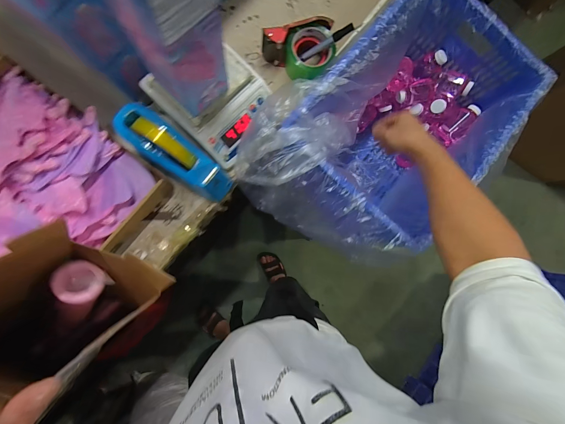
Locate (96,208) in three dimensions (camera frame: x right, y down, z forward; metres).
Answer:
(-0.322, -0.007, 0.441)

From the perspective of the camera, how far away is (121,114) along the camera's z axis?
418mm

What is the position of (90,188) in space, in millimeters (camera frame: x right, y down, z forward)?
(-338, -42, 448)

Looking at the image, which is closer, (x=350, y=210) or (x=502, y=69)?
(x=350, y=210)

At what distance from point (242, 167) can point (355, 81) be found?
278mm

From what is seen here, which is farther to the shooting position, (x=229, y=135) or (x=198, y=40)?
(x=229, y=135)

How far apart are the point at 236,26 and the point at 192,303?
1034 mm

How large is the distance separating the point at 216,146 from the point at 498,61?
0.65 m

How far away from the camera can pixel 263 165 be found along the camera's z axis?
17.46 inches

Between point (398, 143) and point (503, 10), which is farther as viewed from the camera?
point (503, 10)

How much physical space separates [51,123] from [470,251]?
64.0 cm

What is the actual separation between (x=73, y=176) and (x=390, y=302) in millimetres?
1284

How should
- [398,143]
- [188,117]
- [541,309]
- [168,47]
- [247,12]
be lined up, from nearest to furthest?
1. [541,309]
2. [168,47]
3. [398,143]
4. [188,117]
5. [247,12]

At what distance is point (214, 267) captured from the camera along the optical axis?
116.0cm

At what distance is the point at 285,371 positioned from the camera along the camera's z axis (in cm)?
25.6

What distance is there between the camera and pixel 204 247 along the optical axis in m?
1.14

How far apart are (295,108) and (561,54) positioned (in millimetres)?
1416

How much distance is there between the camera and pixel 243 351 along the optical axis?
33.2 centimetres

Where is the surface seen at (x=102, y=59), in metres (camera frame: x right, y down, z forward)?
(-0.296, -0.250, 0.417)

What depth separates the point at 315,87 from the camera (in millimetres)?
462

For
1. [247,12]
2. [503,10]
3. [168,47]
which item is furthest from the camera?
[503,10]

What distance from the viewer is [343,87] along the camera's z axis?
48.7cm

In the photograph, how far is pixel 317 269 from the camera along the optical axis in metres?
1.31
